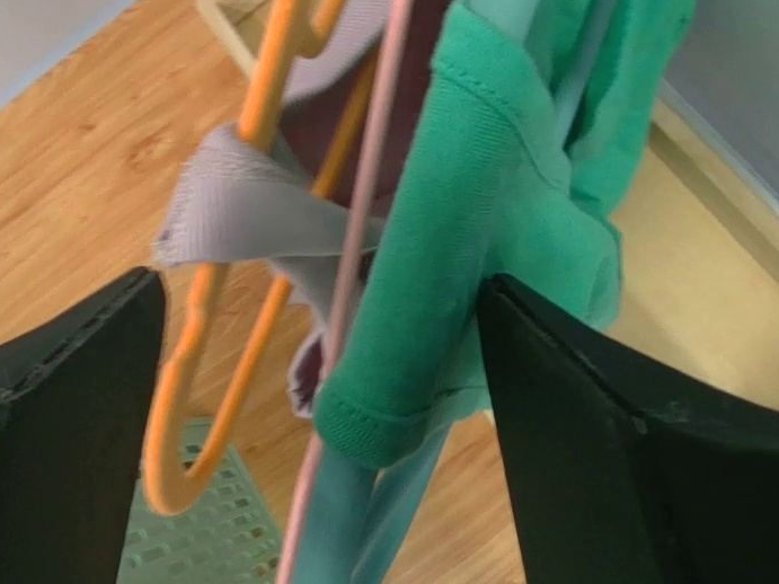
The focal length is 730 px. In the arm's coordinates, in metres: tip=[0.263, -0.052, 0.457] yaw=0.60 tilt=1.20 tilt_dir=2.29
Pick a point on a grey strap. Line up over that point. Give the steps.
Grey strap: at (262, 213)
Where the gripper would land: (489, 389)
Gap right in the picture ≈ -0.013 m
Gap up in the picture ≈ 0.017 m
Picture right, in the arm's axes = (cos(yaw), sin(yaw)) = (cos(0.60), sin(0.60)) = (0.825, 0.565)
Picture up, in the arm's axes = (-sin(yaw), cos(yaw)) = (-0.565, 0.825)
Move = gap right · picture right + gap up · picture up = -0.013 · (0.825, 0.565) + 0.017 · (-0.565, 0.825) = (-0.020, 0.007) m
New position = tip + move = (0.263, -0.052) + (-0.020, 0.007) = (0.243, -0.045) m
Length of the move = √((-0.020)² + 0.007²) = 0.021 m
Lined up to begin with (within 0.02 m)? 0.021 ≥ 0.02, so no
